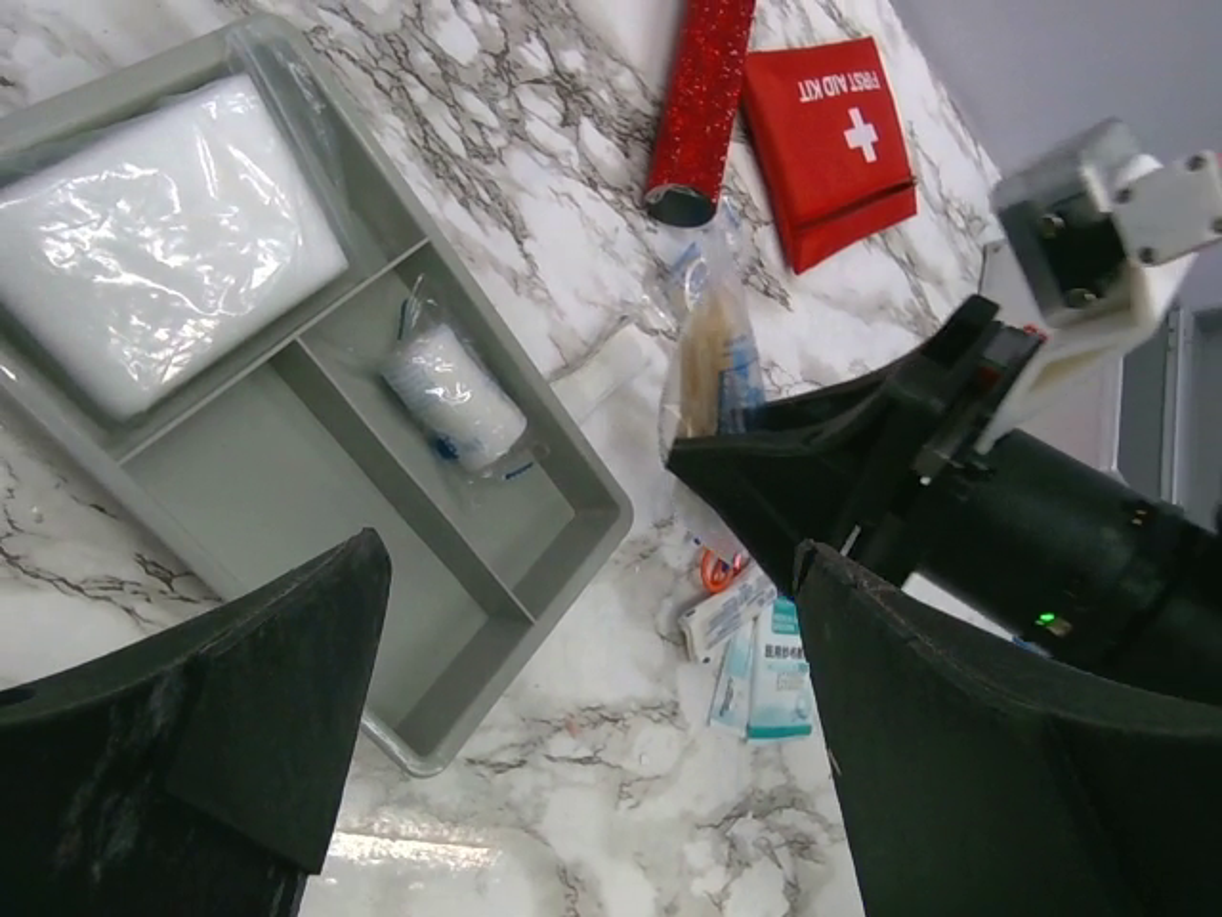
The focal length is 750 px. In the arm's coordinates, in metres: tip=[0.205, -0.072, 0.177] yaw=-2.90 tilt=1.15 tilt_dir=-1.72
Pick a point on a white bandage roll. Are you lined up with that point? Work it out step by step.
White bandage roll: at (430, 371)
Where the gripper would land if it went straight down: (302, 562)
Gap right in the image ≈ 0.033 m
Gap up in the image ≈ 0.071 m
Image right, in the arm's axes = (cos(yaw), sin(yaw)) = (cos(-2.90), sin(-2.90)) = (-0.971, -0.239)
Image up, in the arm's axes = (-sin(yaw), cos(yaw)) = (0.239, -0.971)
Move = gap right × image right + gap up × image up = 0.033 × (-0.971, -0.239) + 0.071 × (0.239, -0.971) = (-0.015, -0.077) m
Goal = tip + move = (0.205, -0.072) + (-0.015, -0.077) = (0.190, -0.149) m
Distance to move = √((-0.015)² + (-0.077)²) = 0.078 m
Lined up (within 0.02 m)? 0.078 ≥ 0.02, so no
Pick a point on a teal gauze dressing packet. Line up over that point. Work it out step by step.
Teal gauze dressing packet: at (783, 692)
Where the gripper would land if it went straight down: (302, 562)
Gap right in the image ≈ 0.279 m
Gap up in the image ≈ -0.076 m
Image right, in the arm's axes = (cos(yaw), sin(yaw)) = (cos(-2.90), sin(-2.90)) = (-0.971, -0.239)
Image up, in the arm's axes = (-sin(yaw), cos(yaw)) = (0.239, -0.971)
Move = gap right × image right + gap up × image up = 0.279 × (-0.971, -0.239) + (-0.076) × (0.239, -0.971) = (-0.289, 0.007) m
Goal = tip + move = (0.205, -0.072) + (-0.289, 0.007) = (-0.084, -0.065) m
Distance to move = √((-0.289)² + 0.007²) = 0.289 m
Lined up already (within 0.02 m)? 0.289 ≥ 0.02, so no
